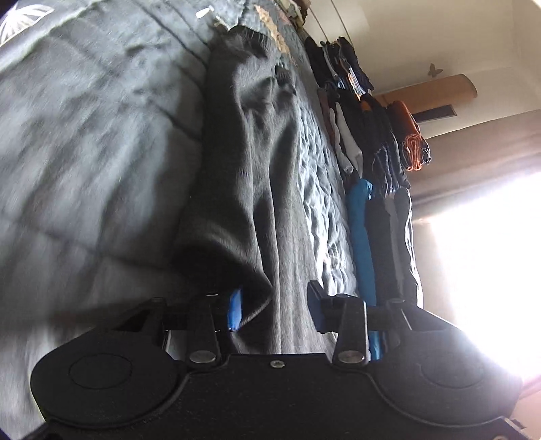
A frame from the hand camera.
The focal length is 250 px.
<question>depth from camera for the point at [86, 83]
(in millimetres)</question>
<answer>Its depth is about 97 millimetres.</answer>
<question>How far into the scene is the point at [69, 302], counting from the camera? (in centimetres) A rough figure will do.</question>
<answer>It's about 7 centimetres away.</answer>
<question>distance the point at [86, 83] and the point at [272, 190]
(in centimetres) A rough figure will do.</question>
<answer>About 19 centimetres, straight-line.</answer>
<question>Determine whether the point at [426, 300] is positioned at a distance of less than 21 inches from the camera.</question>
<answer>no</answer>
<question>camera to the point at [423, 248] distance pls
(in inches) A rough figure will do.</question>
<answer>That's 55 inches.</answer>
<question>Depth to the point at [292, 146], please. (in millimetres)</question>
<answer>293 millimetres.</answer>
